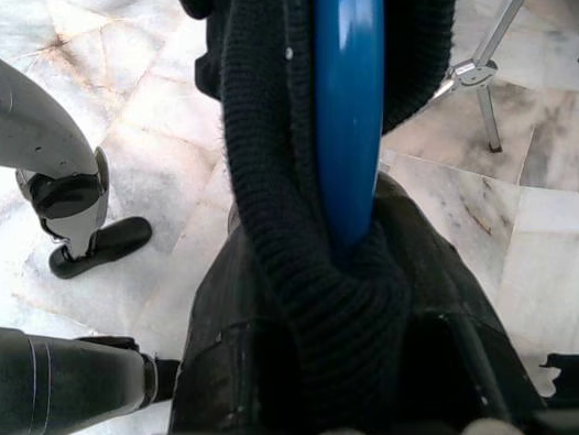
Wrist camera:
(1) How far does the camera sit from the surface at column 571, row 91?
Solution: Its depth is about 46.2 inches.
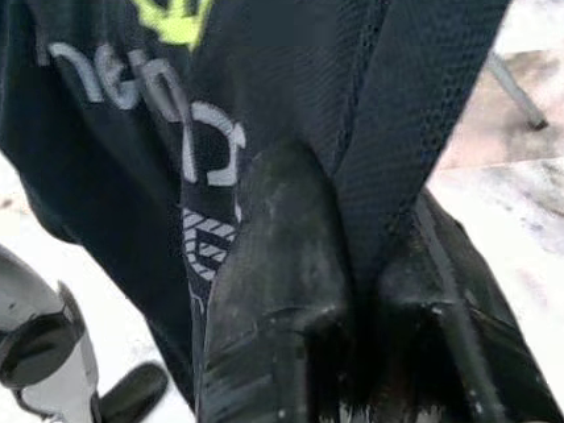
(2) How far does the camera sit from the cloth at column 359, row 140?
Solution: Its depth is about 2.7 inches.
